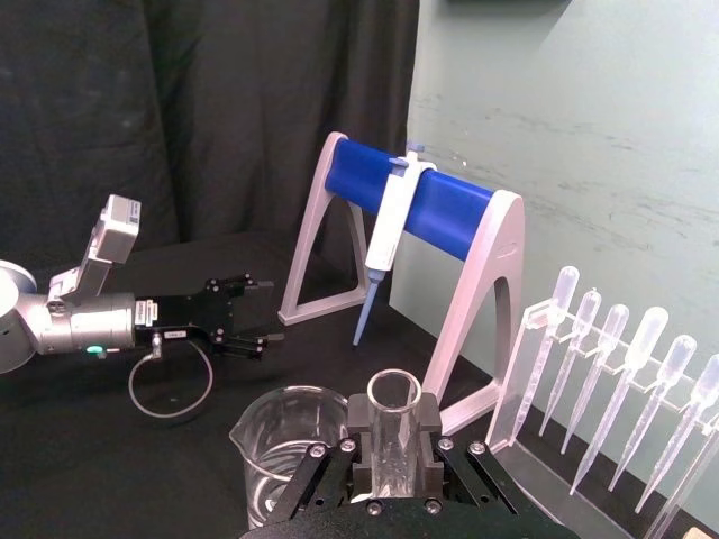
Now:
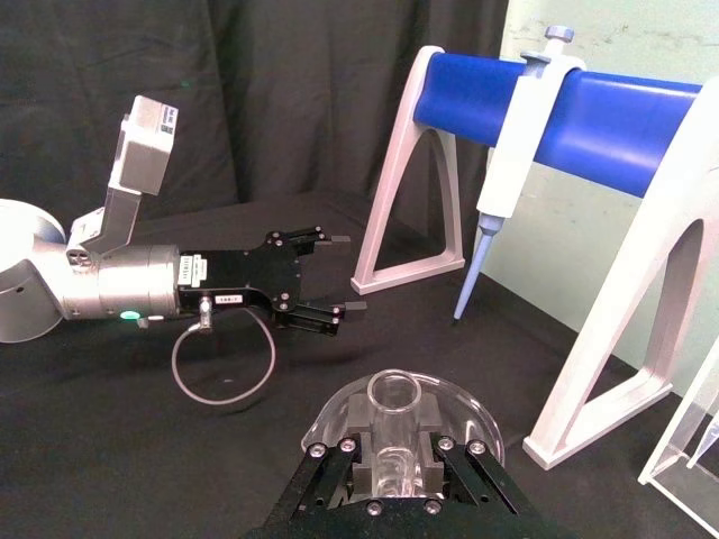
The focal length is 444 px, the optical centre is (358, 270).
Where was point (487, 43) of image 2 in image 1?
[396, 108]
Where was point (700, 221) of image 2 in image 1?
[504, 278]
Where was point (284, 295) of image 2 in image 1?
[219, 330]
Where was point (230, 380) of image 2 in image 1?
[175, 399]
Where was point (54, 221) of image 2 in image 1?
[26, 273]
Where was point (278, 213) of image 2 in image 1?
[216, 253]
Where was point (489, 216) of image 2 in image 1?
[373, 269]
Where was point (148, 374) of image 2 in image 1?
[104, 396]
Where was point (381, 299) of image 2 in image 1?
[301, 329]
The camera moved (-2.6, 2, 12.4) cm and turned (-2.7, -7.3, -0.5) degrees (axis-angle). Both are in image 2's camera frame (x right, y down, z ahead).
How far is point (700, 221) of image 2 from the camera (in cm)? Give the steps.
Same point in image 1: (504, 278)
Lens distortion: small
Without the rotation = (504, 278) rotated by (2.7, 7.3, 0.5) degrees = (570, 259)
Disparity in x = 570 - 700 = -130 px
Pixels from centre = 570 - 358 = 212 px
Depth = (focal length × move right - pixels from centre × move ahead) / disparity = (444 × (-2.6) - 212 × 12.4) / (-130) = (-1154.4 - 2628.8) / (-130) = -3783.2 / (-130) = 29.1 cm
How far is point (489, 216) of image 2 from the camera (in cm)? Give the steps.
Same point in image 1: (373, 269)
Lens distortion: small
Without the rotation = (373, 269) rotated by (2.7, 7.3, 0.5) degrees = (430, 248)
Disparity in x = 430 - 489 = -59 px
Pixels from centre = 430 - 358 = 72 px
Depth = (focal length × move right - pixels from centre × move ahead) / disparity = (444 × (-2.6) - 72 × 12.4) / (-59) = (-1154.4 - 892.8) / (-59) = -2047.2 / (-59) = 34.7 cm
